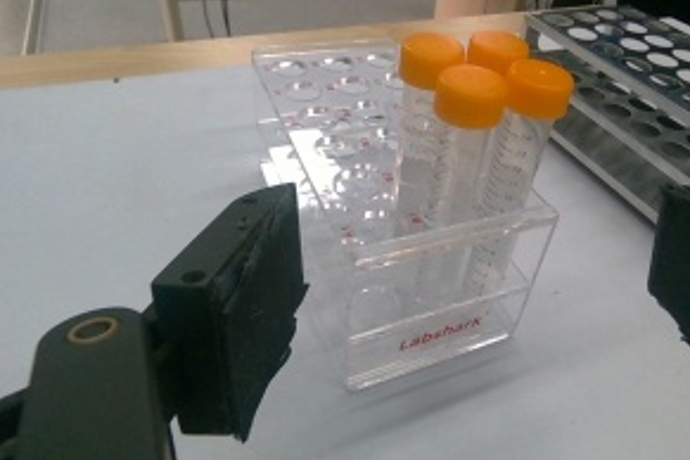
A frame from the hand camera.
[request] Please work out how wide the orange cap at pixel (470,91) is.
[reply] 2.0 cm.
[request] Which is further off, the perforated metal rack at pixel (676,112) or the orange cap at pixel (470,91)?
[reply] The perforated metal rack.
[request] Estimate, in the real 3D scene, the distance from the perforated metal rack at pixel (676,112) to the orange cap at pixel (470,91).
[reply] 16.9 cm.
